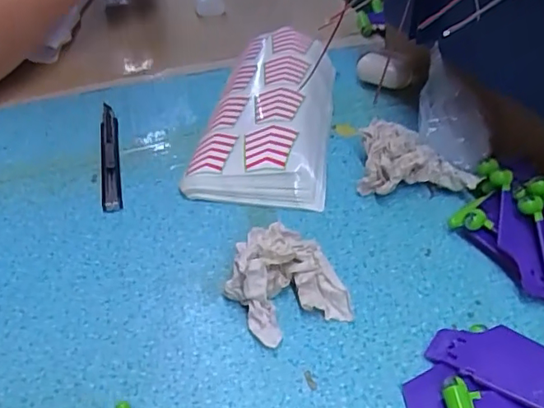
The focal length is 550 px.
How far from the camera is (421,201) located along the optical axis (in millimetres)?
415

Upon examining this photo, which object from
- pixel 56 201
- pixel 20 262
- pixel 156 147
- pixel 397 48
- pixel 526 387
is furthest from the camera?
pixel 397 48

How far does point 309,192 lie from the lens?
40.6cm

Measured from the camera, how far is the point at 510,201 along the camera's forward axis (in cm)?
37.0

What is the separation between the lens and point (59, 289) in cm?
35.1

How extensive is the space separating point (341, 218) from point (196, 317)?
0.133 metres

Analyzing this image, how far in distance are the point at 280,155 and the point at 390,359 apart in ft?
0.542

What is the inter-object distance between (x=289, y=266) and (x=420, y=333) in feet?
0.285

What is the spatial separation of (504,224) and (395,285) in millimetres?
80

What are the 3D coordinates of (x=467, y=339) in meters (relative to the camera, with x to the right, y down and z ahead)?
(0.109, 0.076, 0.313)

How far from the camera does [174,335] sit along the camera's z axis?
32.8 cm

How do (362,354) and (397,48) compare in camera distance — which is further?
(397,48)

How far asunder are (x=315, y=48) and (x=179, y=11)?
21.6cm

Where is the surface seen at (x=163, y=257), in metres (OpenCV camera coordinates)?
(-0.075, 0.037, 0.375)

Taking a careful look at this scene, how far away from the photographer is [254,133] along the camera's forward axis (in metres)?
0.425

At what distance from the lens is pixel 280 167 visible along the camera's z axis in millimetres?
402

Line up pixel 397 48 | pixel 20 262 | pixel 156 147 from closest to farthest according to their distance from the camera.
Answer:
pixel 20 262
pixel 156 147
pixel 397 48

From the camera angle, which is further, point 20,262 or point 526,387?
point 20,262

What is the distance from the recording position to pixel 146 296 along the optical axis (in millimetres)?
349

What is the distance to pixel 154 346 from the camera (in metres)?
0.322

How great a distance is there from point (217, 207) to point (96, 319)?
0.122 meters

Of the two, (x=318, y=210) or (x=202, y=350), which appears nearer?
(x=202, y=350)

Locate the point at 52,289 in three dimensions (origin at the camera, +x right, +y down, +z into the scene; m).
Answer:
(-0.144, 0.056, 0.352)
